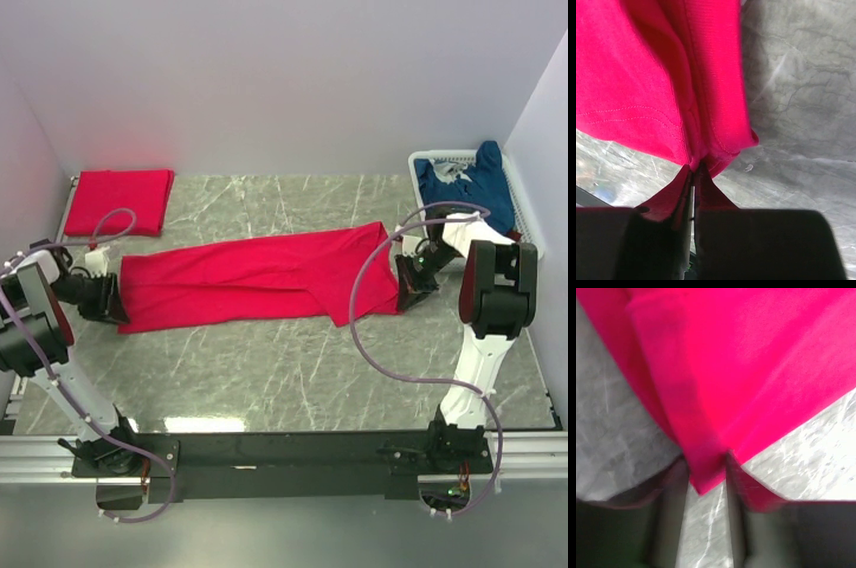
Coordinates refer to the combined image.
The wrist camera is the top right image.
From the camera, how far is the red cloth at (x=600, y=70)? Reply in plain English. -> 11.4 cm, roughly.
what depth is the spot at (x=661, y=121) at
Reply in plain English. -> Maybe 12.2 cm.
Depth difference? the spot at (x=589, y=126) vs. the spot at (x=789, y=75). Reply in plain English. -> Roughly 5.8 cm farther from the camera.
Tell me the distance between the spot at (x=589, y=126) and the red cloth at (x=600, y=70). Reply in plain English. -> 4.9 cm or so.
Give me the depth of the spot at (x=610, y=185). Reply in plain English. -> I'd estimate 29.1 cm.
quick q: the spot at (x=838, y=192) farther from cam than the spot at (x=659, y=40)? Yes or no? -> yes
